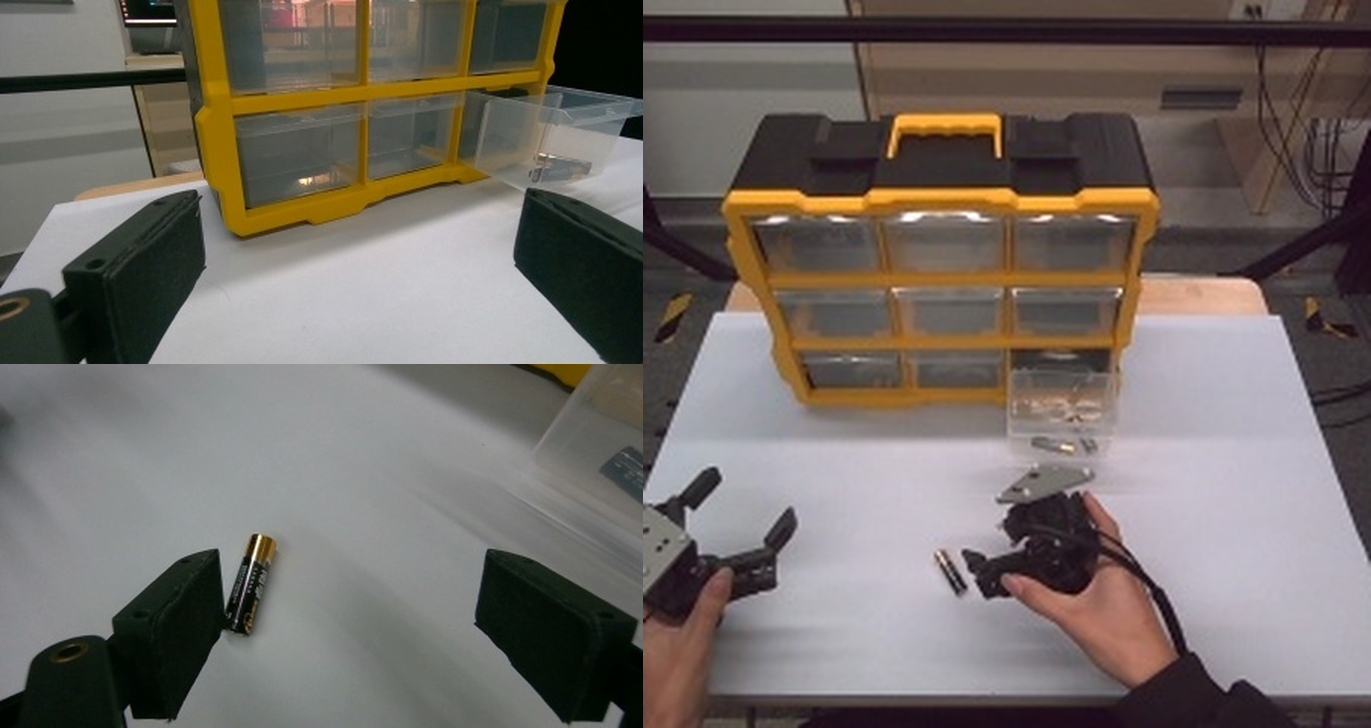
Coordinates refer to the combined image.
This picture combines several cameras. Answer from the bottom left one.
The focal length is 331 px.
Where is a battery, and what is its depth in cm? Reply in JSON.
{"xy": [252, 585], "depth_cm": 15.9}
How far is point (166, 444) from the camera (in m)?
0.219
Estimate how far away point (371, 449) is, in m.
0.199
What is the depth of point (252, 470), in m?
0.202
